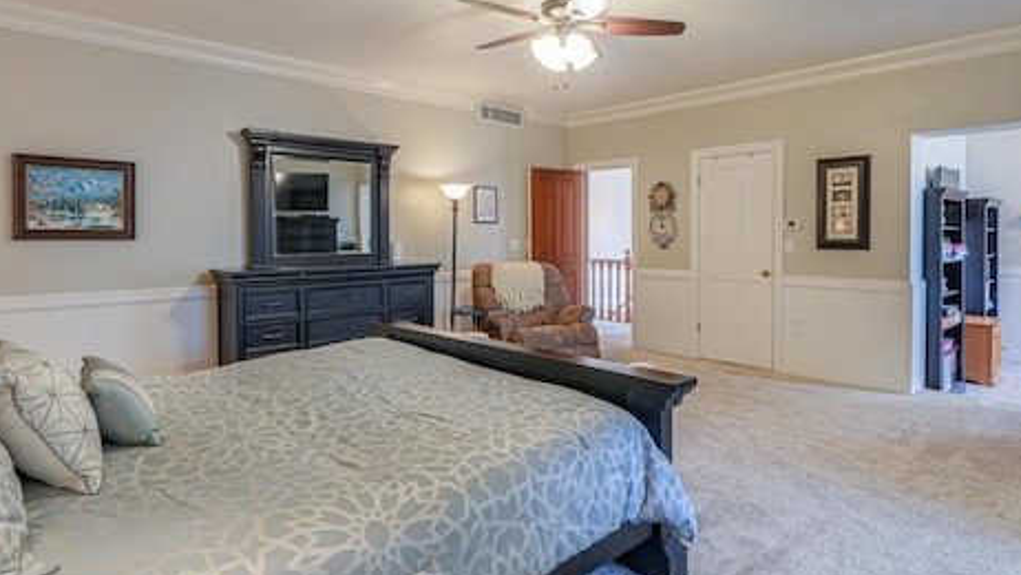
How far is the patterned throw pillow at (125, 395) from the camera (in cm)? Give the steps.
Endpoints: (97, 356), (135, 446)
Real span ≈ 28.9 cm
Apparent span = √((135 - 97)² + (446 - 356)²) = 98 px
Focal length ≈ 620 px
Depth = focal length · real span / apparent span = 620 · 28.9 / 98 = 182.8 cm
